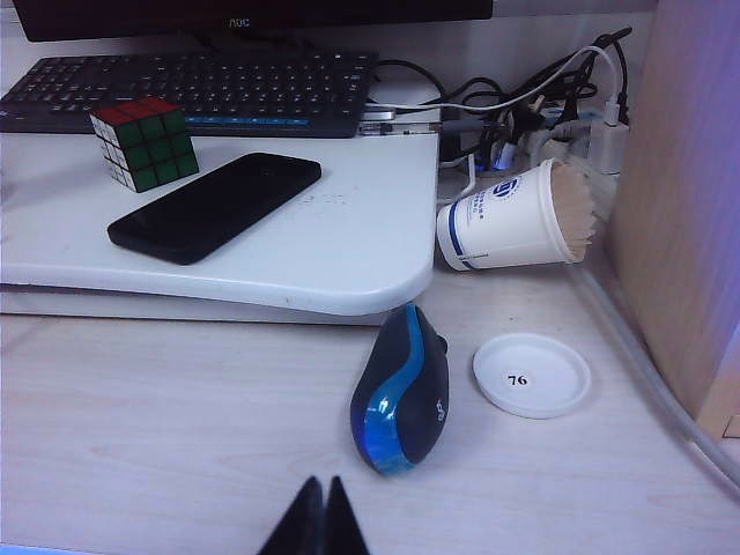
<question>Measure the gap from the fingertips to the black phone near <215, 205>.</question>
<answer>330 mm</answer>
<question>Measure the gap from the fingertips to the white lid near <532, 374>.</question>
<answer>256 mm</answer>
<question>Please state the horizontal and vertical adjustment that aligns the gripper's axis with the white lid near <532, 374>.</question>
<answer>right: 102 mm, then down: 141 mm</answer>
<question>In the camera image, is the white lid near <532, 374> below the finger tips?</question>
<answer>no</answer>
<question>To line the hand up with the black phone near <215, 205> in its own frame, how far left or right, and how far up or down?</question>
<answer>left: 117 mm, then down: 79 mm</answer>
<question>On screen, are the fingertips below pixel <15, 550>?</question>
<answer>no</answer>
